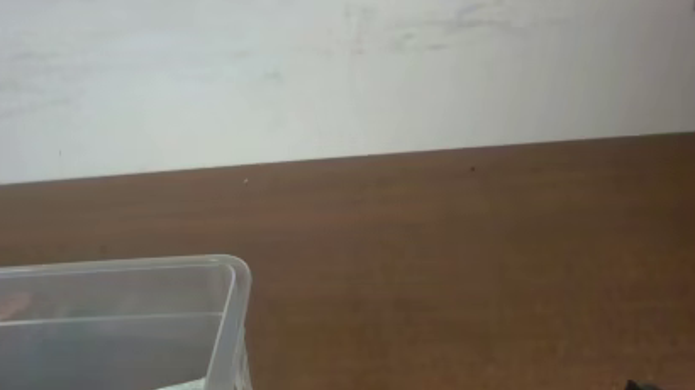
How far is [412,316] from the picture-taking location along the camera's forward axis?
0.38m

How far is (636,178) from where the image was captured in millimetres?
532

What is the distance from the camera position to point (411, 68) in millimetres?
590

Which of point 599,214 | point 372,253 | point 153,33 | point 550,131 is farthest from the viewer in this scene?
point 550,131

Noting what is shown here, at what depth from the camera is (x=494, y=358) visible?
338mm

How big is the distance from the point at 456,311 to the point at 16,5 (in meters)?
0.53

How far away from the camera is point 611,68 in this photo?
592mm

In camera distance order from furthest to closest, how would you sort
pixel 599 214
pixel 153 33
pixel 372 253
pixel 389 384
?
pixel 153 33
pixel 599 214
pixel 372 253
pixel 389 384

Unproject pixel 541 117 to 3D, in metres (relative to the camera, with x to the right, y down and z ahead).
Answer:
(0.208, -0.082, 0.613)

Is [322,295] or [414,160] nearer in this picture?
[322,295]

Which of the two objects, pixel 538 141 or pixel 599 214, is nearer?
pixel 599 214

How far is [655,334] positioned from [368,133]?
35.4 cm

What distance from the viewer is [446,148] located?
62.8 cm

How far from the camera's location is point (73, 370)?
0.31m

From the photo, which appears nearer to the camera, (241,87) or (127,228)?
(127,228)

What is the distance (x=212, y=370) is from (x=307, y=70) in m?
0.43

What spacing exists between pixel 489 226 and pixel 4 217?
493 millimetres

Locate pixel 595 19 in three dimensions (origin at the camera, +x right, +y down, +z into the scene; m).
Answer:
(0.245, -0.173, 0.571)

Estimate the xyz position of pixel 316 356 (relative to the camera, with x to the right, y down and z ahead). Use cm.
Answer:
(-2.0, 10.4, 34.8)

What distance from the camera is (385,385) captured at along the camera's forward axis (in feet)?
1.06

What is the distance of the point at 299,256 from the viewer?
454mm

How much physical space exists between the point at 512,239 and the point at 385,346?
0.528 feet

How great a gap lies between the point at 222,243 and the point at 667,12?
0.49 m
